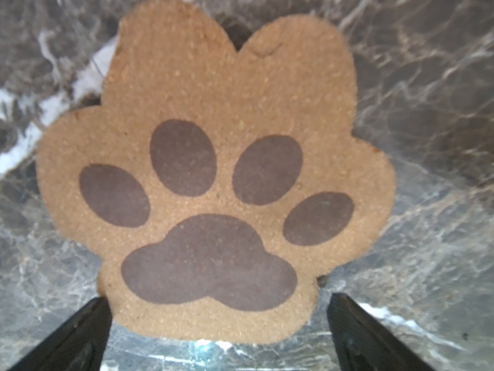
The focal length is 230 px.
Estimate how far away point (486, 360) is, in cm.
12.5
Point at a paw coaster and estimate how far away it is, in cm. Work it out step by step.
Pixel: (212, 171)
Endpoints: (38, 150), (393, 197)
Size in the image = √((393 − 38)² + (197 − 150)²) = 358 px
True size ≈ 11.6 cm
Depth = focal length × true size / size in the image = 230 × 11.6 / 358 = 7.5 cm
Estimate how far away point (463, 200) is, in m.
0.087
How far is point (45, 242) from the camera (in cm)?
9.1
